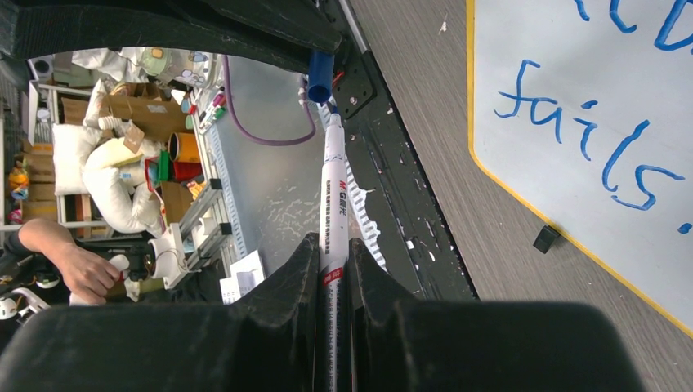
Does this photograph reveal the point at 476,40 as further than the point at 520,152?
No

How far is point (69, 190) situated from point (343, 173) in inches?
146.20

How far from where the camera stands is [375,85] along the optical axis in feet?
1.614

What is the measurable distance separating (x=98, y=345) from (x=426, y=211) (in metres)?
0.425

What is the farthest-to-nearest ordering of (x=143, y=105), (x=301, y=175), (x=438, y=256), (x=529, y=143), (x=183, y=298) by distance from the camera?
(x=143, y=105) > (x=183, y=298) > (x=301, y=175) > (x=438, y=256) > (x=529, y=143)

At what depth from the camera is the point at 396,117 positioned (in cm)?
46.9

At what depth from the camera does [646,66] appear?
15.9 cm

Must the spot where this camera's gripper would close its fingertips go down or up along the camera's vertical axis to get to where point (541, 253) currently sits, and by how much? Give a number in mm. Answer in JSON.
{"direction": "down", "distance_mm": 34}

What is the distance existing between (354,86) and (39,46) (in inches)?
17.30

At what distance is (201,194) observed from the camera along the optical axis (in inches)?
34.59

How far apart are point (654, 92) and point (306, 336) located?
0.632ft

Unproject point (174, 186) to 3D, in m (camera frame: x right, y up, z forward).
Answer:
(-1.342, 0.111, 2.824)

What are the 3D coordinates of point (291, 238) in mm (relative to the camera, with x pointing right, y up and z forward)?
(-91, -68, 642)

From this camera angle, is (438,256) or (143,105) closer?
(438,256)

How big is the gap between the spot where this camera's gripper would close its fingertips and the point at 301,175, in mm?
480

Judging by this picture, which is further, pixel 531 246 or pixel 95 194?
pixel 95 194

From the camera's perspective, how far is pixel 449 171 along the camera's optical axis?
41.2 cm

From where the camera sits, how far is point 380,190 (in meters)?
0.485

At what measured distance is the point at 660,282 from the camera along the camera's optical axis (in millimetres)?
243

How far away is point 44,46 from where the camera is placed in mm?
107

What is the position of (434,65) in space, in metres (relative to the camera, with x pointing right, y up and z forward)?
(0.111, 0.162, 0.424)

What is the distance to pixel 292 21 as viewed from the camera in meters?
0.146

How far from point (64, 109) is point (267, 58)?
416.6 cm

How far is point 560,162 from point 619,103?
0.076 metres

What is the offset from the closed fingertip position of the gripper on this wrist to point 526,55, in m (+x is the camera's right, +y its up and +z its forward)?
(0.116, 0.106, 0.065)

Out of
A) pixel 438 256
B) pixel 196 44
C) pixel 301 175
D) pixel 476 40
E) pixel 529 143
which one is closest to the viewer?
pixel 196 44

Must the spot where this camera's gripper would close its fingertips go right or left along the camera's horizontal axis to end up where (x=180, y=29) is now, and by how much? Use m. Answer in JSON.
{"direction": "left", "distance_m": 0.057}
